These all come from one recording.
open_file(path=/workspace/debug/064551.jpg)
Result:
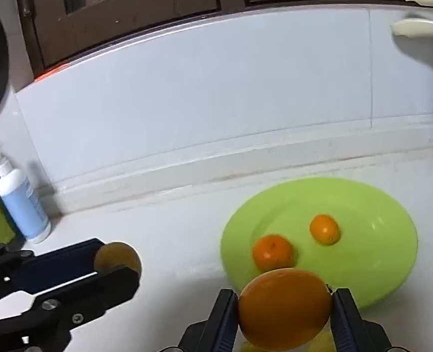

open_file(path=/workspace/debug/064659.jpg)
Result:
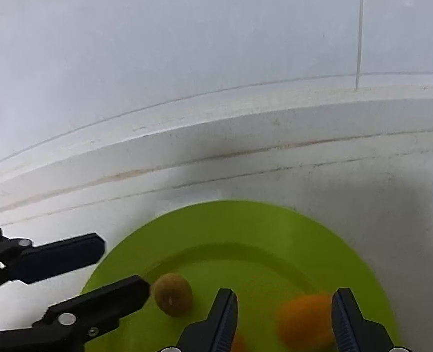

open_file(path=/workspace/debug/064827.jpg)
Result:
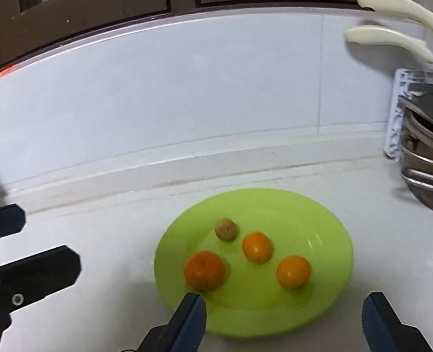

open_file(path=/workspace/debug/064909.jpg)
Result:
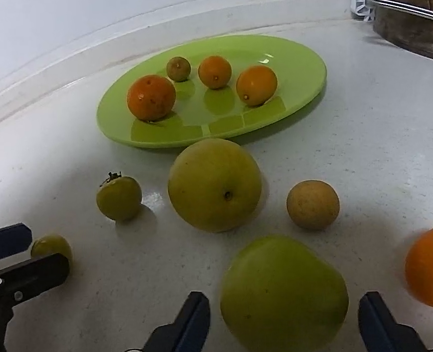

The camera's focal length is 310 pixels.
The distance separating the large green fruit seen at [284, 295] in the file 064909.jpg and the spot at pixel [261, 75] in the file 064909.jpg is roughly 19.2 centimetres.
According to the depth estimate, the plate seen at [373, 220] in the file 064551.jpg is 33.1 centimetres from the camera.
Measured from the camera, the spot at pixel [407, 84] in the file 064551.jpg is 42.3 centimetres away.
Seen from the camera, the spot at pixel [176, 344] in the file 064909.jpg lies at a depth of 7.8 centimetres.
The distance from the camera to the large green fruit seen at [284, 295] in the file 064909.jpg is 9.4 centimetres.
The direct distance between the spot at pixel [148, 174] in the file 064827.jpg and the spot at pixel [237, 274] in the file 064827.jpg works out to 24.2 centimetres.
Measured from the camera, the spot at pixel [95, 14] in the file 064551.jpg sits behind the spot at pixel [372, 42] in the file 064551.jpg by 6.0 centimetres.
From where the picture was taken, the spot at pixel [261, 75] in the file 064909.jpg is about 24.1 centimetres away.
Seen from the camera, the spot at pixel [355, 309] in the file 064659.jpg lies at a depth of 8.9 centimetres.
